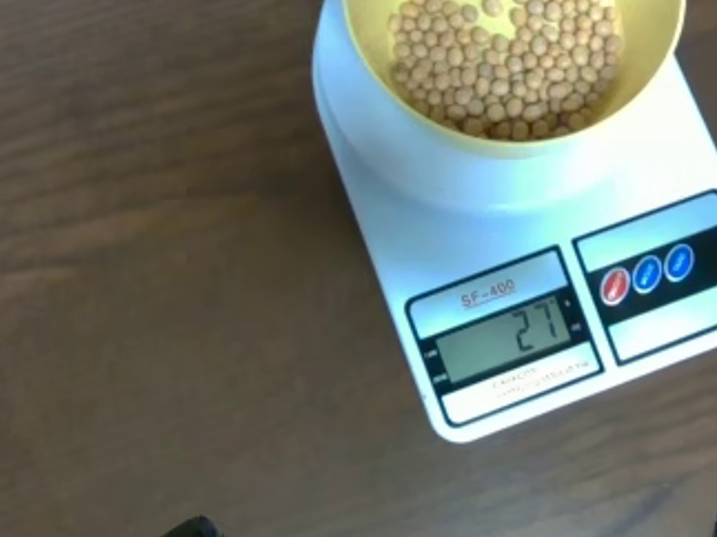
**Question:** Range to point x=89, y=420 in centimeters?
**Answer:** 32 cm

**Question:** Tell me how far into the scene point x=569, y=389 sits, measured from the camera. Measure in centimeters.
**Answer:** 28 cm

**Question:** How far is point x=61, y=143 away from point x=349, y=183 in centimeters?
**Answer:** 14 cm

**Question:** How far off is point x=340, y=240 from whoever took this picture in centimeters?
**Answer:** 32 cm

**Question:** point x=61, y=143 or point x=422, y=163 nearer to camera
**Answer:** point x=422, y=163

